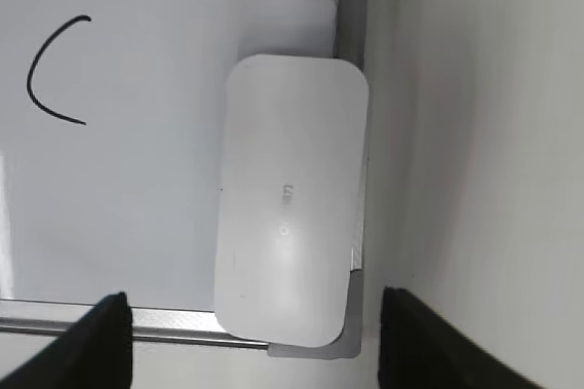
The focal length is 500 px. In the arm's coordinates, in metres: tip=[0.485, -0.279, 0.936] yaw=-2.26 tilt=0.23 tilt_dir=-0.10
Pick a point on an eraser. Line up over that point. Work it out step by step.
Eraser: pixel (288, 197)
Going straight down, the gripper lands at: (280, 215)
Offset right in the picture ~ 0.004 m
Offset up in the picture ~ 0.008 m
Picture right, in the arm's axes = (cos(yaw), sin(yaw)) = (cos(-2.26), sin(-2.26)) = (-0.636, -0.772)
Picture up, in the arm's axes = (-sin(yaw), cos(yaw)) = (0.772, -0.636)
Move = offset right * picture right + offset up * picture up = 0.004 * (-0.636, -0.772) + 0.008 * (0.772, -0.636) = (0.004, -0.008) m
New position = tip + move = (0.485, -0.279) + (0.004, -0.008) = (0.489, -0.287) m
Distance to move = sqrt(0.004**2 + (-0.008)**2) = 0.009 m
Lined up before moving (within 0.02 m)? 0.009 < 0.02, so yes
